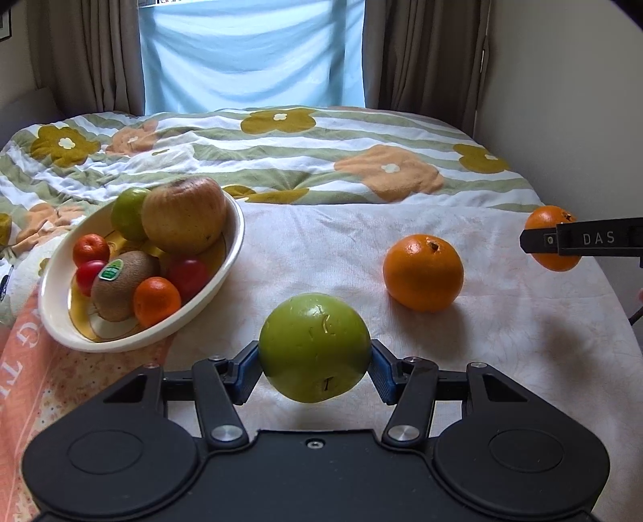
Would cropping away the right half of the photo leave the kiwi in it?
Yes.
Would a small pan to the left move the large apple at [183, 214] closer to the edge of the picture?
No.
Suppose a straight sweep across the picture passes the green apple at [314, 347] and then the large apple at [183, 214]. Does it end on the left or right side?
Left.
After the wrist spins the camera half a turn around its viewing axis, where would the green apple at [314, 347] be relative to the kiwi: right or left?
Left.
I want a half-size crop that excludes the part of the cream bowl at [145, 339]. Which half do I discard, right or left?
Left.
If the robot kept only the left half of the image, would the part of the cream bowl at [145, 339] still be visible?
Yes.
